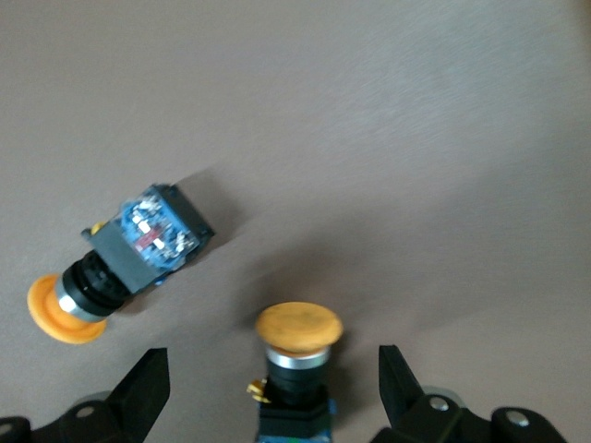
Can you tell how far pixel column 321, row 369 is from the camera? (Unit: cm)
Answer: approx. 16.1 cm
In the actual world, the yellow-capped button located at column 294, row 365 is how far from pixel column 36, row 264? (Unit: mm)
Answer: approx. 148 mm
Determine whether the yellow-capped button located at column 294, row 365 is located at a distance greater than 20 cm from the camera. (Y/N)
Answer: N
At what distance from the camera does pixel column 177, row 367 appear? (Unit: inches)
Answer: approx. 7.6 in
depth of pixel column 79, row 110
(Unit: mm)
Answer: approx. 177 mm
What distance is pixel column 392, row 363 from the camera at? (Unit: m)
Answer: approx. 0.131 m
